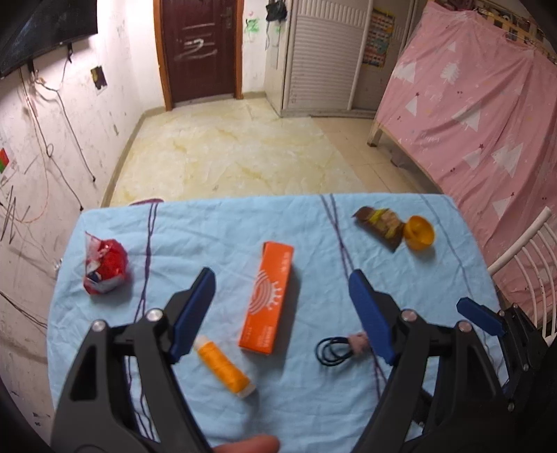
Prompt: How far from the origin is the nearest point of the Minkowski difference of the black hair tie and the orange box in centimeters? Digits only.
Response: 3.4

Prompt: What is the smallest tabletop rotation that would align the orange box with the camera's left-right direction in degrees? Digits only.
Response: 79

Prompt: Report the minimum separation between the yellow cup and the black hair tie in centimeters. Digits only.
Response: 12.9

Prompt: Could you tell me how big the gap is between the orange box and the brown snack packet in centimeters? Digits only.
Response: 9.1

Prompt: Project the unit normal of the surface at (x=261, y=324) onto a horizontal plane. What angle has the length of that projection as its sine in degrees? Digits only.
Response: 0

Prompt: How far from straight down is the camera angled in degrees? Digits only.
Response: 36

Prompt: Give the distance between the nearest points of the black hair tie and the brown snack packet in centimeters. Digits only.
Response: 11.4

